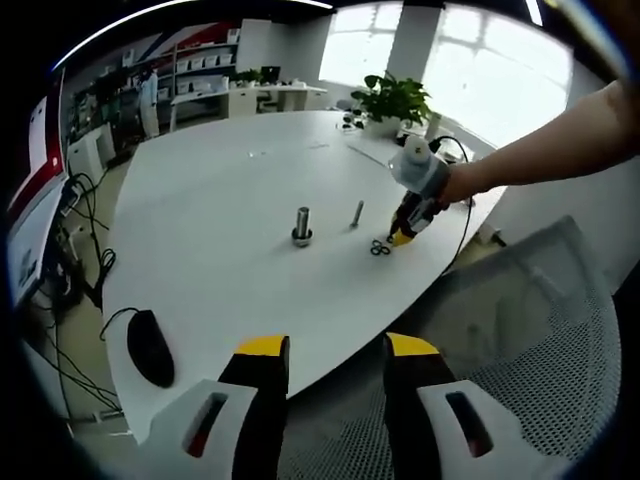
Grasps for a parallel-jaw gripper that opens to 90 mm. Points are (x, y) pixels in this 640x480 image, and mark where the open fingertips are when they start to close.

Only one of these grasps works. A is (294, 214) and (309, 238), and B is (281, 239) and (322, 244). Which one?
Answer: A

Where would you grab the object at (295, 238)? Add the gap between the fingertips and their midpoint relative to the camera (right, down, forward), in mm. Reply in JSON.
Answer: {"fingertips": [[284, 225], [319, 225]], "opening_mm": 58, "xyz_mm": [-50, -28, 338]}

